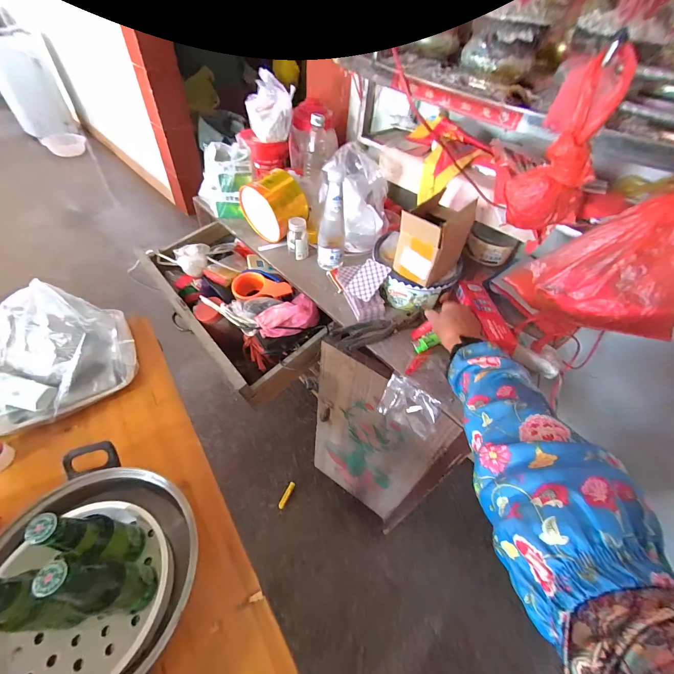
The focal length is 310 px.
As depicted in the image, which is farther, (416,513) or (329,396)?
(416,513)

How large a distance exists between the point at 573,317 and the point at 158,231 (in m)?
2.382

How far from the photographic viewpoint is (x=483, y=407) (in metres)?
0.349

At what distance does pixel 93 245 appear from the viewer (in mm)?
2053

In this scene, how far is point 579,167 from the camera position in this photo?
356 mm

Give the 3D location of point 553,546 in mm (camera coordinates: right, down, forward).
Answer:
(144, 139, 205)

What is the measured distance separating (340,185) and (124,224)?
2.293 metres

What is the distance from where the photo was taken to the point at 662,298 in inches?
15.33

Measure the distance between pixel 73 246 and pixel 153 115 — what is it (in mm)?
1014

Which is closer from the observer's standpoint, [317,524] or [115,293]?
[317,524]

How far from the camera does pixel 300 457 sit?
1.287 metres

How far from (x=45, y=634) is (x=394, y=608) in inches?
39.08

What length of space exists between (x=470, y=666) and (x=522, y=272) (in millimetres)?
1157

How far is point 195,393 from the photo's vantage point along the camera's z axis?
1434 mm

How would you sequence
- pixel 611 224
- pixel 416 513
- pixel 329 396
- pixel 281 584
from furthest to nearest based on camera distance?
pixel 416 513 > pixel 281 584 > pixel 329 396 > pixel 611 224

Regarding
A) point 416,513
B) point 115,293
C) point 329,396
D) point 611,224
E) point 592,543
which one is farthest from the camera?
point 115,293

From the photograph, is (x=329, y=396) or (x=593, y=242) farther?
(x=329, y=396)

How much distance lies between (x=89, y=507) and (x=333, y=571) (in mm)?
925

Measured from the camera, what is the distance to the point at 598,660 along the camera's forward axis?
0.160 meters

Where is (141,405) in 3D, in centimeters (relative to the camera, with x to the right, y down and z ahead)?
(-38.7, 13.6, 61.0)

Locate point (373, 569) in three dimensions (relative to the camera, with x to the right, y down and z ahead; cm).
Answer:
(12.9, 81.9, 108.4)

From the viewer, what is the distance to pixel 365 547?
3.677ft

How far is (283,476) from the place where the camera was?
4.082 ft
